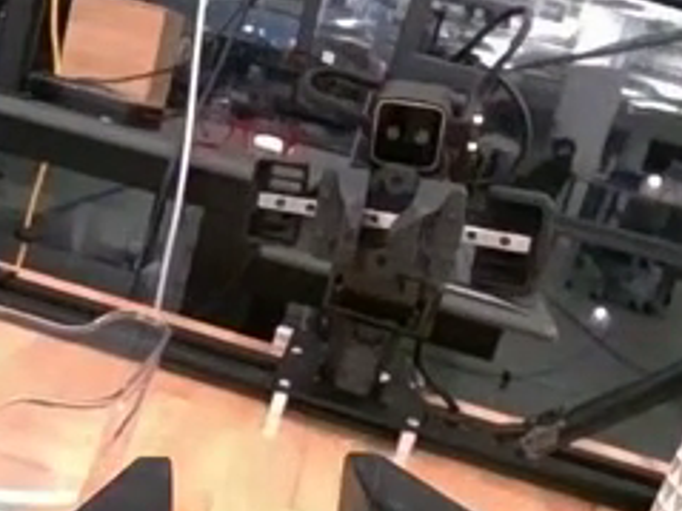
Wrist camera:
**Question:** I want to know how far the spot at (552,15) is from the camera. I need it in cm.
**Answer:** 372.2 cm or so.

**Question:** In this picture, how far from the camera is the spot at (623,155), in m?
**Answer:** Its depth is about 3.786 m.

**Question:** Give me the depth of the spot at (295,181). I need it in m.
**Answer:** Roughly 0.614 m from the viewpoint.

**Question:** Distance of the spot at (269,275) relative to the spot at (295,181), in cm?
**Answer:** Just about 51.1 cm.

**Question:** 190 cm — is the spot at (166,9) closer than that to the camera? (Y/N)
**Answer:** Y

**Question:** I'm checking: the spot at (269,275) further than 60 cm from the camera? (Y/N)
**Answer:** Y

